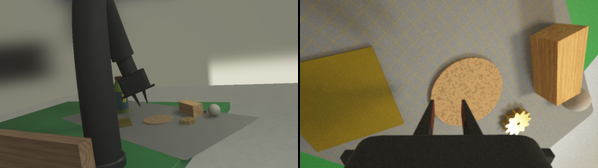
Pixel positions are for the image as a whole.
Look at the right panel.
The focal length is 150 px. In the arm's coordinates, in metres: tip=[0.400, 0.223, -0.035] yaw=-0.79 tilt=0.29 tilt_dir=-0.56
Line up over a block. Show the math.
Block: at (558, 61)
Going straight down, the gripper lands at: (436, 83)
Error right in the image ≈ 0.134 m
Error up in the image ≈ 0.025 m
Image right, in the arm's axes = (cos(yaw), sin(yaw)) = (cos(-0.79), sin(-0.79)) = (0.704, -0.710)
Image up, in the arm's axes = (-sin(yaw), cos(yaw)) = (0.710, 0.704)
Move = error right × image right + error up × image up = 0.134 × (0.704, -0.710) + 0.025 × (0.710, 0.704) = (0.112, -0.078) m
Target = tip + move = (0.400, 0.223) + (0.112, -0.078) = (0.512, 0.145) m
Distance to move = √(0.112² + (-0.078)²) = 0.136 m
Already lined up (within 0.02 m)? 0.136 ≥ 0.02, so no
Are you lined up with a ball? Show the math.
Ball: at (578, 102)
Going straight down, the gripper lands at: (436, 83)
Error right in the image ≈ 0.212 m
Error up in the image ≈ -0.048 m
Image right, in the arm's axes = (cos(yaw), sin(yaw)) = (cos(-0.79), sin(-0.79)) = (0.704, -0.710)
Image up, in the arm's axes = (-sin(yaw), cos(yaw)) = (0.710, 0.704)
Move = error right × image right + error up × image up = 0.212 × (0.704, -0.710) + (-0.048) × (0.710, 0.704) = (0.115, -0.184) m
Target = tip + move = (0.400, 0.223) + (0.115, -0.184) = (0.515, 0.039) m
Distance to move = √(0.115² + (-0.184)²) = 0.217 m
Lined up (within 0.02 m)? 0.217 ≥ 0.02, so no
